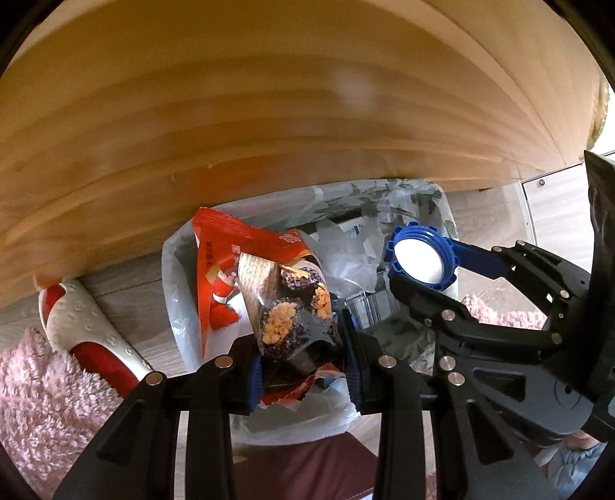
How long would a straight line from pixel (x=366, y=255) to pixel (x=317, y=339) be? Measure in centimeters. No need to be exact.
16 cm

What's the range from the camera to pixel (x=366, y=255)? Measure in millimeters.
229 mm

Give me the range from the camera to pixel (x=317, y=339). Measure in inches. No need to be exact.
3 in

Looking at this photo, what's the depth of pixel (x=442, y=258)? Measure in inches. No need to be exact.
6 in

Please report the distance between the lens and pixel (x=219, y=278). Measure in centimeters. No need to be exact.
13 cm

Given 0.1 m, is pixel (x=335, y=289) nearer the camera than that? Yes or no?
No

